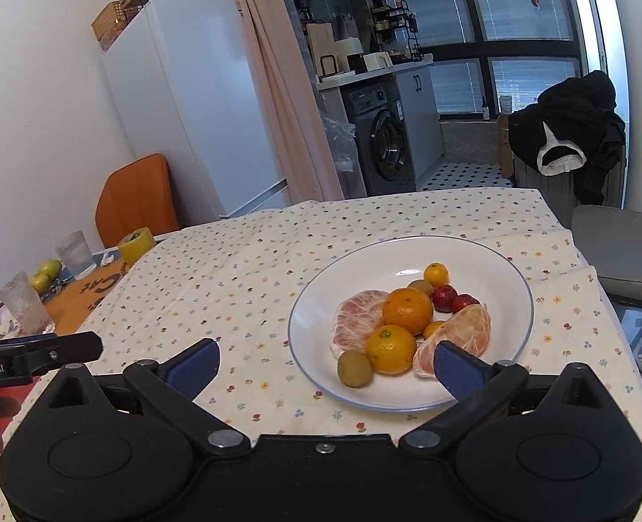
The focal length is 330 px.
Comparing the yellow tape roll at [137, 245] with the tabletop at [235, 280], the object at greater depth is the yellow tape roll.
The distance between the camera and the green-yellow fruit at [355, 368] comes out to 23.2 cm.
The distance between the camera and the point at [89, 294] comes out to 56.8 cm.
Measured from the camera, the point at [392, 68] is 175.9 cm away.
The depth of the point at [377, 346] is 24.0 cm.
